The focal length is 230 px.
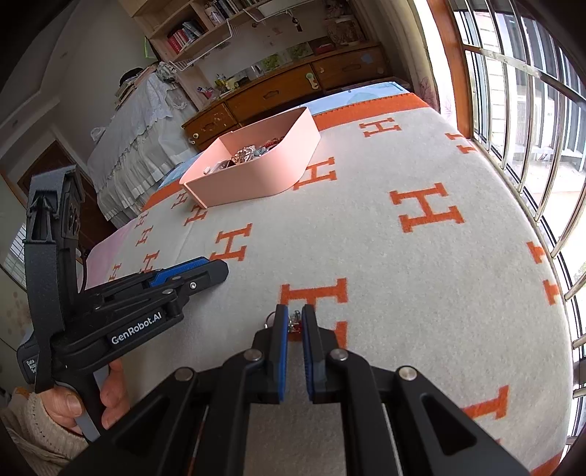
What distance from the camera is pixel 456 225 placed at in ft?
0.388

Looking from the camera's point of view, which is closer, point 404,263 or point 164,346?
point 404,263

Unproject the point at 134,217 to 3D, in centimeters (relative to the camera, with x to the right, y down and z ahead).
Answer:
(-146.2, -32.0, 166.7)

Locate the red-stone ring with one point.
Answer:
(294, 324)

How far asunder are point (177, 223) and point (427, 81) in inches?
27.76

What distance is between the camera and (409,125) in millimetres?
205

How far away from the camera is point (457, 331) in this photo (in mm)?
86

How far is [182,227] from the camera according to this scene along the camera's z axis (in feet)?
0.951

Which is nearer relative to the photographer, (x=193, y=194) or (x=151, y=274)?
(x=151, y=274)

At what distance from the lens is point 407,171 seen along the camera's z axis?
0.542ft

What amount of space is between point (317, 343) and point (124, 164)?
6.358ft

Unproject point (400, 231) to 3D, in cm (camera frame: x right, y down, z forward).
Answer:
(7.1, -1.3, 13.7)

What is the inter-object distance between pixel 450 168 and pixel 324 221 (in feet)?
0.396

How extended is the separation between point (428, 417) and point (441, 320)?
62 mm

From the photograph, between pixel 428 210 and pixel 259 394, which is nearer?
pixel 259 394

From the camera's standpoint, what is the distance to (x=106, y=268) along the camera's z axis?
0.825 metres

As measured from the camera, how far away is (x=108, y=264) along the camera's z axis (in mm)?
828

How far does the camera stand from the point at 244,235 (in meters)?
0.208
